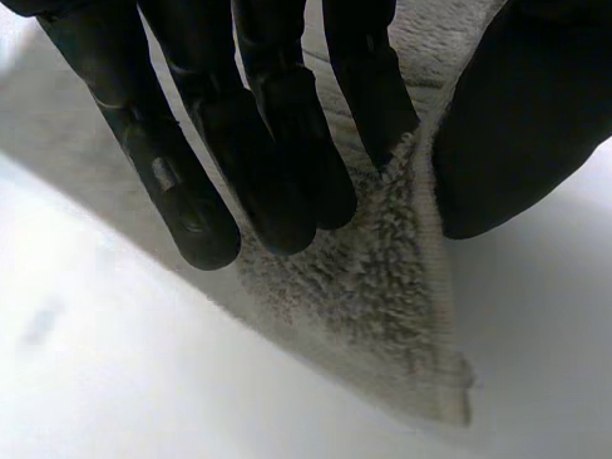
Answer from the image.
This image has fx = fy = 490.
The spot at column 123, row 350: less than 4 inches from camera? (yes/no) no
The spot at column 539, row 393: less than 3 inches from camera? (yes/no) no
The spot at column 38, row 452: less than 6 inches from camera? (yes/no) no
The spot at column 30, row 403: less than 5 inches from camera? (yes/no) no
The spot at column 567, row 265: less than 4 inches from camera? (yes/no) no
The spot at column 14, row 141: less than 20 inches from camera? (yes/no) yes
